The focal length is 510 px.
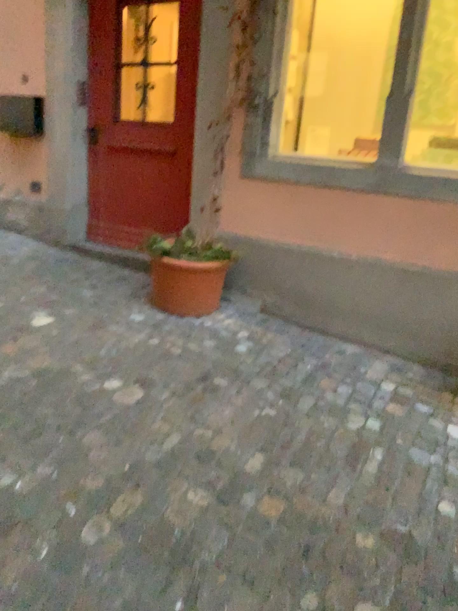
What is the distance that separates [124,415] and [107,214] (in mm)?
2398

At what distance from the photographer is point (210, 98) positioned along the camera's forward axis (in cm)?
324

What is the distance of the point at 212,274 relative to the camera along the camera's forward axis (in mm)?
3062

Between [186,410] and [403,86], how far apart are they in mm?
2055

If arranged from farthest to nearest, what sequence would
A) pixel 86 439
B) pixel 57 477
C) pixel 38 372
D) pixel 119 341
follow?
pixel 119 341 → pixel 38 372 → pixel 86 439 → pixel 57 477

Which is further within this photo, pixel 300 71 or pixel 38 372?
pixel 300 71

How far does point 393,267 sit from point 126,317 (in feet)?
5.12

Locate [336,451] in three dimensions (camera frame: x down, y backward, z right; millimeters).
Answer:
(607, -2035, 432)

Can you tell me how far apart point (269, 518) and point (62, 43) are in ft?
11.7

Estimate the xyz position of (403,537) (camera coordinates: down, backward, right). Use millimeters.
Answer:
(768, -1646, 565)

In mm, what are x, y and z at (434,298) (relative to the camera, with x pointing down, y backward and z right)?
(-2, -2789, 1127)

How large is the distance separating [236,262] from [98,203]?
144cm

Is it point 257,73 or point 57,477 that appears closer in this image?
point 57,477

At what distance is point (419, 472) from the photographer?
1.99 m

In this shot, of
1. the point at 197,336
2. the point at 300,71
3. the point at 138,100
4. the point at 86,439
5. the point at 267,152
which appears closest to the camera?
the point at 86,439

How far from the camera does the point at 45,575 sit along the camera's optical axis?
134 centimetres

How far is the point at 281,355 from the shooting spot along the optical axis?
280cm

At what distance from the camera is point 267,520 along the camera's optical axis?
5.34 ft

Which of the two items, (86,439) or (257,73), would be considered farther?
(257,73)

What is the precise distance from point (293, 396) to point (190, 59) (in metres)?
2.34

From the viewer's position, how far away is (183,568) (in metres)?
1.42

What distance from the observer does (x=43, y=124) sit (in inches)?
159

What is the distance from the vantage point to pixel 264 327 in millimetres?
3172
